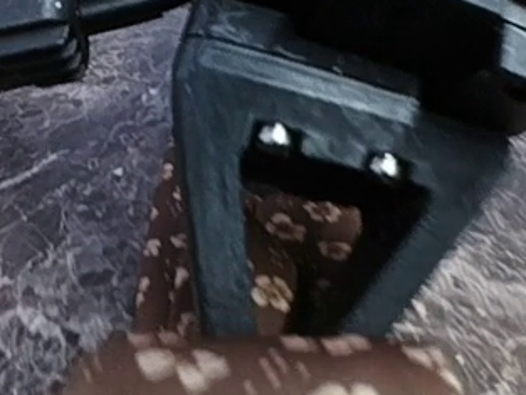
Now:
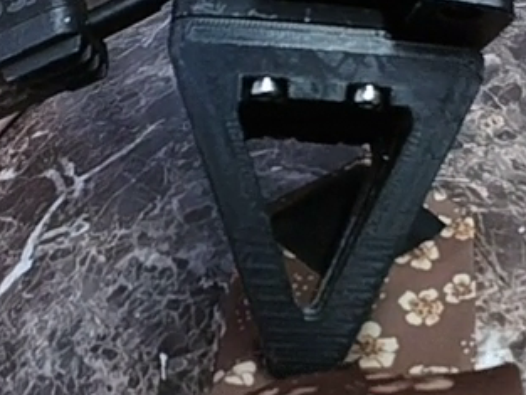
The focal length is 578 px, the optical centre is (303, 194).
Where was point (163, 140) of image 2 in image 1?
[64, 175]
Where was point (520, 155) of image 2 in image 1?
[460, 271]
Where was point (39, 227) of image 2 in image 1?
out of view
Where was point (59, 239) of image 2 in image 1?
out of view
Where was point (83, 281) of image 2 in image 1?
out of view
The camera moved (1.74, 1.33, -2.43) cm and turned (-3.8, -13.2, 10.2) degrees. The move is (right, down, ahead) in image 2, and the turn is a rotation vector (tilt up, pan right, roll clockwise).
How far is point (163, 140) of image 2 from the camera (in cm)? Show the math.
Same point in image 1: (64, 175)
Lens distortion: too large to triangulate
Depth by eye ≈ 23.3 cm
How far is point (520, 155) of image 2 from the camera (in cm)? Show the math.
Same point in image 1: (460, 271)
Lens distortion: too large to triangulate
Depth by eye ≈ 18.3 cm
